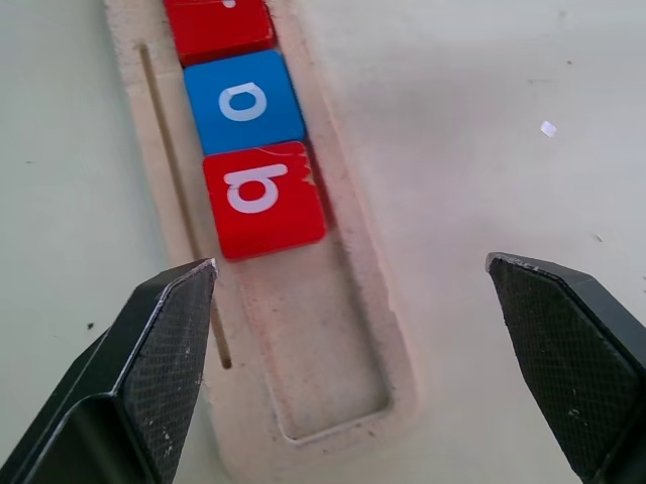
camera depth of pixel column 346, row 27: 14 cm.
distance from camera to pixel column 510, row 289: 9 cm.
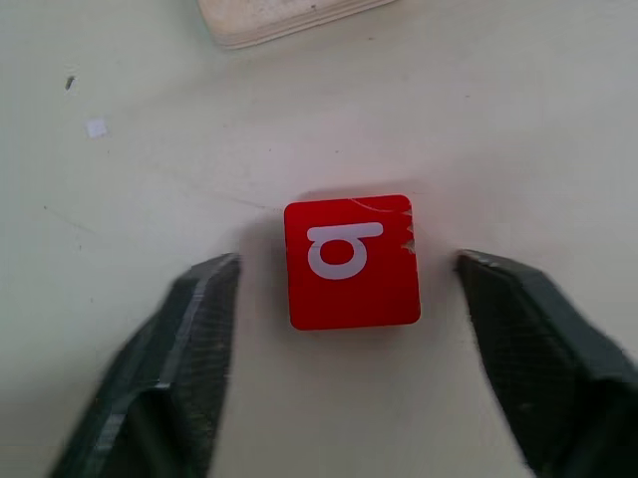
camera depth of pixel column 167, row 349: 6 cm.
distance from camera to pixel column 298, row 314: 9 cm.
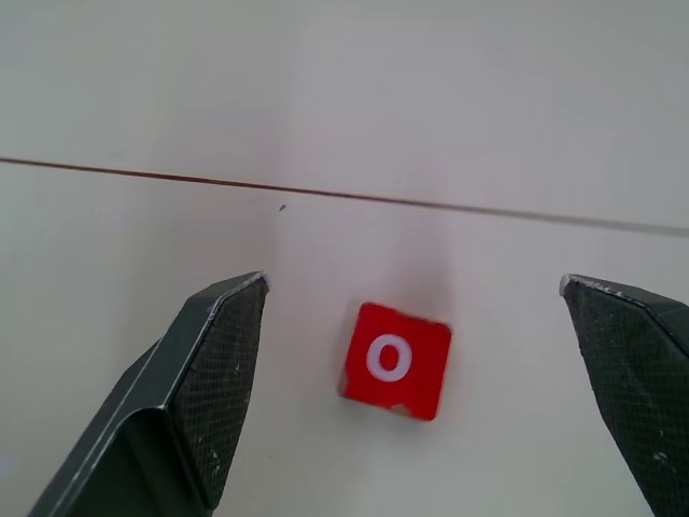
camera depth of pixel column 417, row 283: 14 cm.
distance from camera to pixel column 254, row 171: 15 cm.
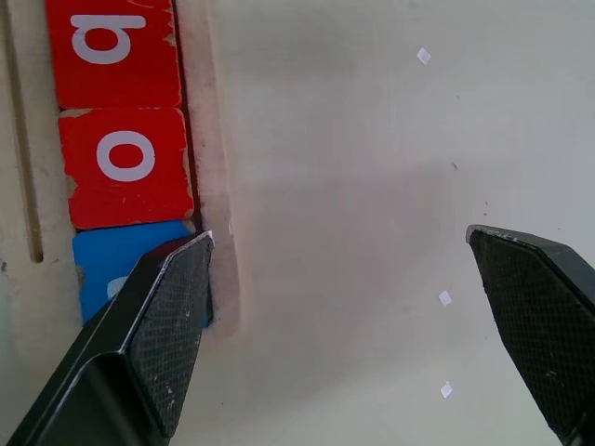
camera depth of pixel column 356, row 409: 12 cm.
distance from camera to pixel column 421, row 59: 13 cm.
